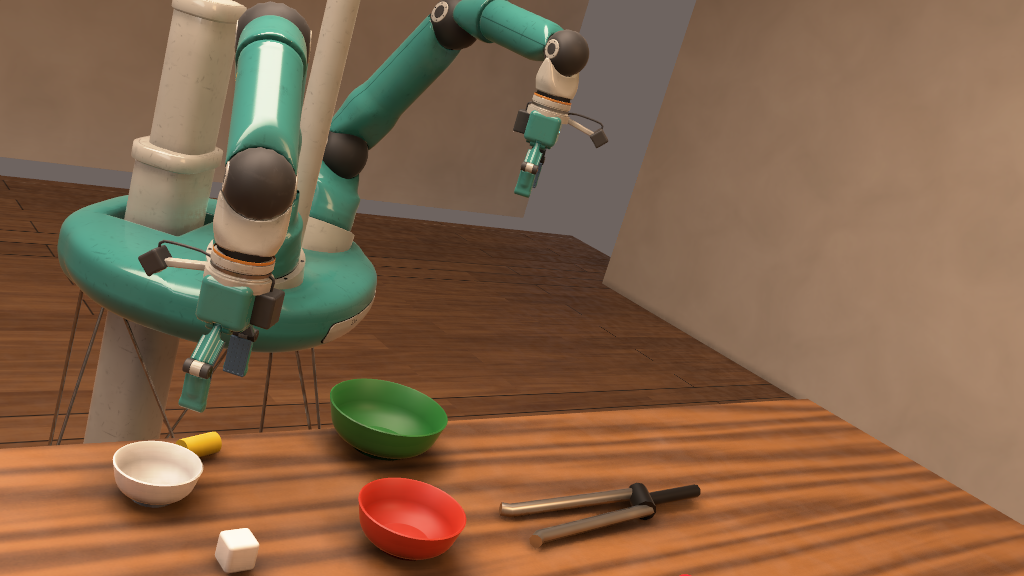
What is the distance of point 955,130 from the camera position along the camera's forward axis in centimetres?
397.3

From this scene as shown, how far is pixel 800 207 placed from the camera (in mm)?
4517

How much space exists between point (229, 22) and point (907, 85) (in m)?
3.384

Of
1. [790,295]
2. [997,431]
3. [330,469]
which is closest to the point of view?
[330,469]

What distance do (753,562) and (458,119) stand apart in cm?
496.1

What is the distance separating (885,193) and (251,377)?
9.214ft

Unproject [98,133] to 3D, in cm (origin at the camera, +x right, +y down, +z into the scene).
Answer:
(-202.3, -75.6, 468.4)

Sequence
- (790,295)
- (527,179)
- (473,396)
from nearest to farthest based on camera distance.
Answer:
(527,179), (473,396), (790,295)

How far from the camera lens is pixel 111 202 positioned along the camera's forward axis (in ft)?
5.566

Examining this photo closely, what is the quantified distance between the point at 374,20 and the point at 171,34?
3.912m

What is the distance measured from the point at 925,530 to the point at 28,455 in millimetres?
1234

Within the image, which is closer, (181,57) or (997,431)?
(181,57)

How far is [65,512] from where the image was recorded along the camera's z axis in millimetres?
901

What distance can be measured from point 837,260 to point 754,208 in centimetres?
52.9

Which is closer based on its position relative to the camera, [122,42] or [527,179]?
[527,179]

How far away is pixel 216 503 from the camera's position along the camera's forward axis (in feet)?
3.234

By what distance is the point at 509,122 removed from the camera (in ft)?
20.235

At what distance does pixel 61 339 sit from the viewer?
2.921 m

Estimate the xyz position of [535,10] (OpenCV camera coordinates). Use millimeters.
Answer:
(146, -1722, 5941)

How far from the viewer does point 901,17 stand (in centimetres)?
417.2

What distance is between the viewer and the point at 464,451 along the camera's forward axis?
125.9cm

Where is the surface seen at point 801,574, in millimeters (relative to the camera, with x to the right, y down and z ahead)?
(365, 361, 1207)

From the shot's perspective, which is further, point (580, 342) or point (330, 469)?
point (580, 342)
